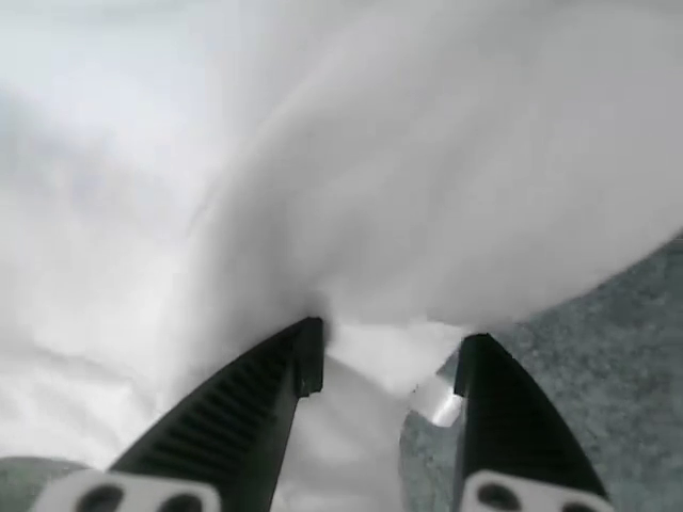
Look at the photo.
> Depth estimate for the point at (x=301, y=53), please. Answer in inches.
That's 3.9 in.
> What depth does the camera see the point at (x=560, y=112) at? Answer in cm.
Somewhere near 10.8 cm.
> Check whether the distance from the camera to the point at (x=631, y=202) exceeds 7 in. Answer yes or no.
No
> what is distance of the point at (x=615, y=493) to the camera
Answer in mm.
I'd estimate 161 mm.
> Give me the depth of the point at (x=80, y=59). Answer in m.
Looks like 0.104 m.
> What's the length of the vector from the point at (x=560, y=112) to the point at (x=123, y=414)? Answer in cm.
~13.7 cm
